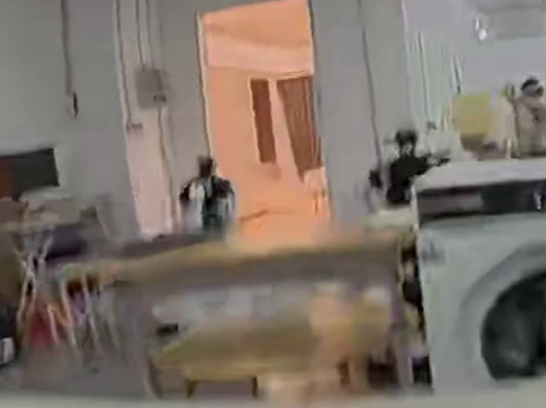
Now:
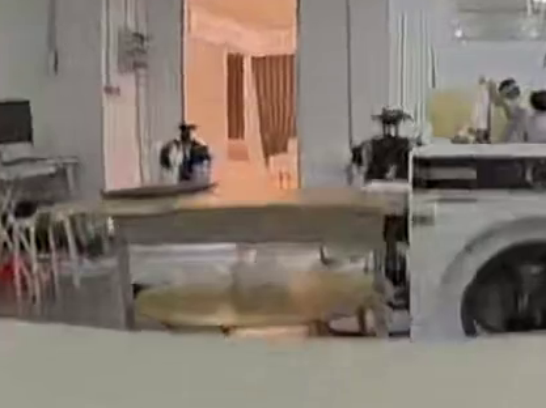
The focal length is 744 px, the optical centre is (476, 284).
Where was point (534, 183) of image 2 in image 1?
[545, 205]
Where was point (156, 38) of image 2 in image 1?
[173, 72]
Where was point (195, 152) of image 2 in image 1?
[217, 188]
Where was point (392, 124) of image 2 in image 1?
[409, 143]
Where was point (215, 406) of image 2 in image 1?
out of view
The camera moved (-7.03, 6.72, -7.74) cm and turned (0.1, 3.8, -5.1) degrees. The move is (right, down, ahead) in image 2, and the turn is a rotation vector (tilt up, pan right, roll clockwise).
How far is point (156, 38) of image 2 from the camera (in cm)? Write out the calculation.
In image 1: (173, 72)
Lens distortion: too large to triangulate
Depth by eye ≈ 626.1 cm
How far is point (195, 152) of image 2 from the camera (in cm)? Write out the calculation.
In image 1: (217, 188)
Lens distortion: too large to triangulate
Depth by eye ≈ 380.5 cm
